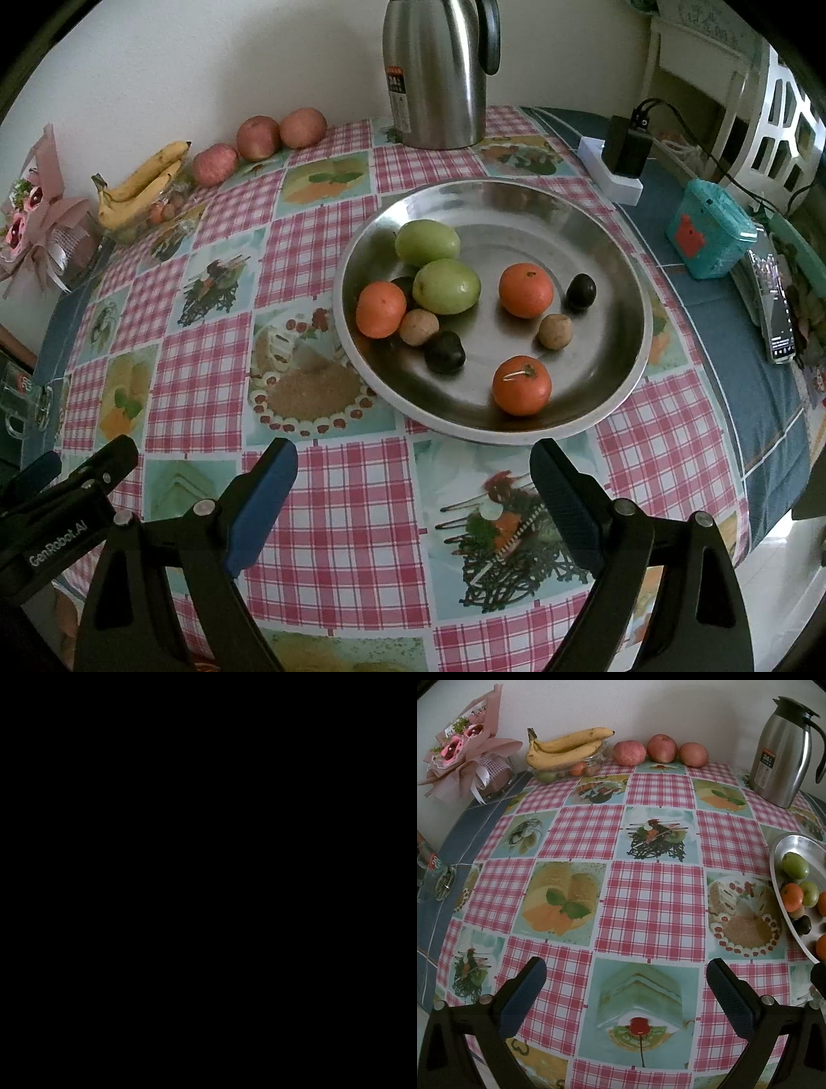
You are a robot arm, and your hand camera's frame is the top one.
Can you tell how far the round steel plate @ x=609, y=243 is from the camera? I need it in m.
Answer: Roughly 0.212 m
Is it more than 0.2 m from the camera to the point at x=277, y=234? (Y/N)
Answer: Y
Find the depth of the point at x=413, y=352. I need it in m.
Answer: Roughly 0.217 m
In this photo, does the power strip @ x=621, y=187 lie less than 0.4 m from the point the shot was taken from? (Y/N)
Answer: Y
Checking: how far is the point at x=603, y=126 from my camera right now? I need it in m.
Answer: Roughly 0.373 m
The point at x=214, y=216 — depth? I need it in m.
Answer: Roughly 0.334 m
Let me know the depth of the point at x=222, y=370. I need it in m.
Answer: Roughly 0.233 m
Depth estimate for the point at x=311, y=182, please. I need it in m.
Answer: Roughly 0.330 m
